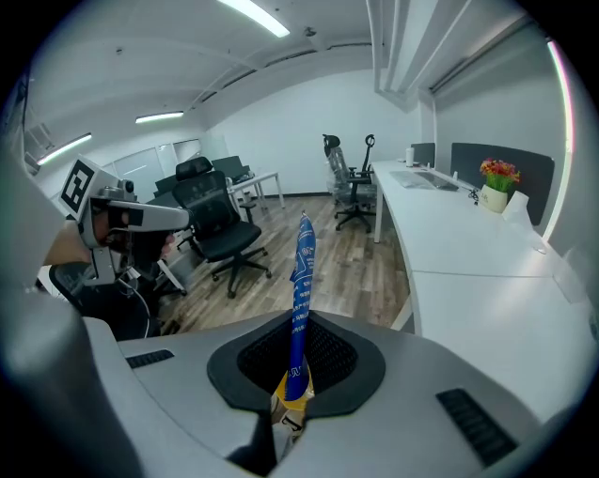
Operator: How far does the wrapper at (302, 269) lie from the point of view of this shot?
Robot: ~0.3 feet.
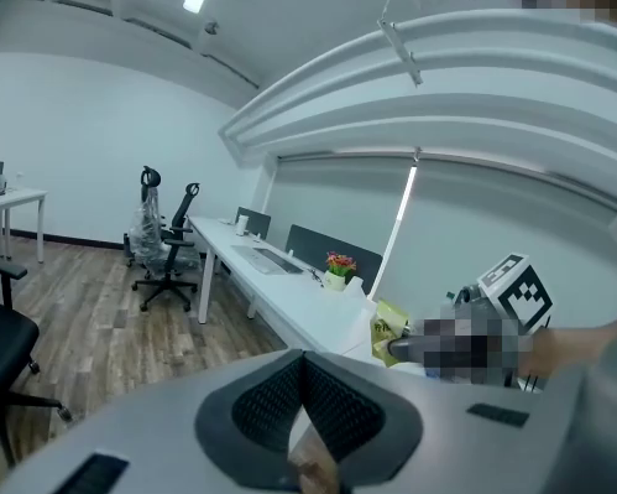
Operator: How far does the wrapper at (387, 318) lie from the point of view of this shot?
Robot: ~0.7 feet.
